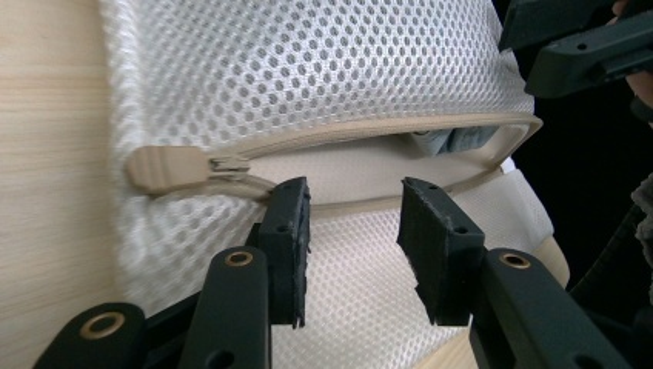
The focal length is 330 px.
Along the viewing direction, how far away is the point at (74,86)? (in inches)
4.6 in

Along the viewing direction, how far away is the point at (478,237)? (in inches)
2.8 in

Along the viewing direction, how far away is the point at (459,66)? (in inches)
6.1 in

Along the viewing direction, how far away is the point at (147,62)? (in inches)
4.7 in

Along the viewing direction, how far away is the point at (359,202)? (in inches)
6.4 in

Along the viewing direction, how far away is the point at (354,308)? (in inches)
5.2 in

